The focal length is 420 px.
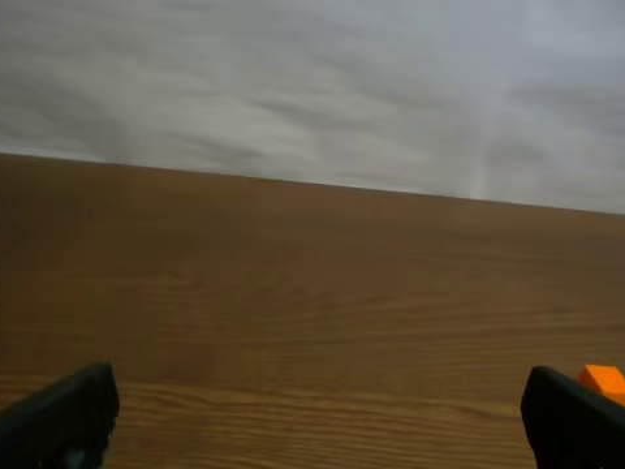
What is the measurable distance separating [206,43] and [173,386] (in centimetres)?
43.2

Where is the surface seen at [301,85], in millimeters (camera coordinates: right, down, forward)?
(-15, -202, 573)

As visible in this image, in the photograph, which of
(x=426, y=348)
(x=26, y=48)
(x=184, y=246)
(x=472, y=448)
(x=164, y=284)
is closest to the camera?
(x=472, y=448)

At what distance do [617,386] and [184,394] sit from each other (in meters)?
0.32

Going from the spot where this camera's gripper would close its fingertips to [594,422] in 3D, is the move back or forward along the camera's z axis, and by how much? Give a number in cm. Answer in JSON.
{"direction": "back", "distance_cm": 2.6}

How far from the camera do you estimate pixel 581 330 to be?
1.317 ft

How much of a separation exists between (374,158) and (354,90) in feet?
0.34

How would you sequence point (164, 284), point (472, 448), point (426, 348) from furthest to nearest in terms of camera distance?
point (164, 284)
point (426, 348)
point (472, 448)

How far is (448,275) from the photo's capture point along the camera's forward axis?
46.0cm

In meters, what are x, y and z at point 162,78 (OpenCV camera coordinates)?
(-0.201, -0.209, 0.565)

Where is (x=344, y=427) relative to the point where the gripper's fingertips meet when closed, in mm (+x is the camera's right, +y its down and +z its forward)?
(21, 95, 187)

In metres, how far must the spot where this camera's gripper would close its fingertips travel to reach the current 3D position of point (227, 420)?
0.21

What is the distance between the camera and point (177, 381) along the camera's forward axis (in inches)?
11.91

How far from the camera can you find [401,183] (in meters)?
0.65

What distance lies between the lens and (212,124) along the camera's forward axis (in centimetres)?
59.9

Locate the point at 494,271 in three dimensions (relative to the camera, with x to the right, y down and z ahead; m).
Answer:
(0.207, 0.042, 0.478)

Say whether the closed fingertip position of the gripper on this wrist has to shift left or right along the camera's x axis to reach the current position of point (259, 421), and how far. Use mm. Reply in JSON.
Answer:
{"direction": "left", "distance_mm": 36}

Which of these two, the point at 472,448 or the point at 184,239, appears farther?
the point at 184,239

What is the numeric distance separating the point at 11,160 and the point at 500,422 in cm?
67.6

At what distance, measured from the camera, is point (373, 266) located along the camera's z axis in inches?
18.08

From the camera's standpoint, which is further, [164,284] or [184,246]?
[184,246]

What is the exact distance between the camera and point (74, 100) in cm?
57.6

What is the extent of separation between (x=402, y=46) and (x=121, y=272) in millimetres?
437

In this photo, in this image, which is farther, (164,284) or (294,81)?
(294,81)

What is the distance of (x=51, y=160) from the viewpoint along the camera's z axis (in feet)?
2.00

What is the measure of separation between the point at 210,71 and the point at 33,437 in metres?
0.56

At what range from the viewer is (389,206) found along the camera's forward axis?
60.0cm
